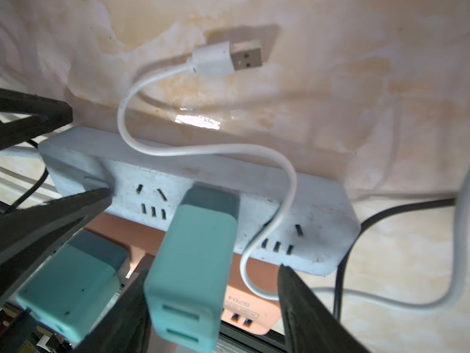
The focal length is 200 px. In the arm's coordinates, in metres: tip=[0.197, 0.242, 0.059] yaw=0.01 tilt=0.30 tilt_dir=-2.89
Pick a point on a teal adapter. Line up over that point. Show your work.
Teal adapter: at (186, 280)
Going straight down, the gripper lands at: (217, 282)
Error right in the picture ≈ -0.006 m
Error up in the picture ≈ 0.026 m
Picture right, in the arm's axes = (cos(yaw), sin(yaw)) = (cos(0.01), sin(0.01)) = (1.000, 0.010)
Picture up, in the arm's axes = (-sin(yaw), cos(yaw)) = (-0.010, 1.000)
Move = error right × picture right + error up × picture up = -0.006 × (1.000, 0.010) + 0.026 × (-0.010, 1.000) = (-0.006, 0.026) m
New position = tip + move = (0.197, 0.242) + (-0.006, 0.026) = (0.191, 0.268) m
Length of the move = √((-0.006)² + 0.026²) = 0.027 m
Lined up already (within 0.02 m)? 0.027 ≥ 0.02, so no
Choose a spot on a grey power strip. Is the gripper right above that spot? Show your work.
Grey power strip: at (88, 157)
Going straight down, the gripper lands at: (217, 282)
Error right in the picture ≈ -0.082 m
Error up in the picture ≈ 0.039 m
Picture right, in the arm's axes = (cos(yaw), sin(yaw)) = (cos(0.01), sin(0.01)) = (1.000, 0.010)
Picture up, in the arm's axes = (-sin(yaw), cos(yaw)) = (-0.010, 1.000)
Move = error right × picture right + error up × picture up = -0.082 × (1.000, 0.010) + 0.039 × (-0.010, 1.000) = (-0.082, 0.038) m
New position = tip + move = (0.197, 0.242) + (-0.082, 0.038) = (0.115, 0.280) m
Length of the move = √((-0.082)² + 0.038²) = 0.090 m
Lined up (within 0.02 m)? 0.090 ≥ 0.02, so no
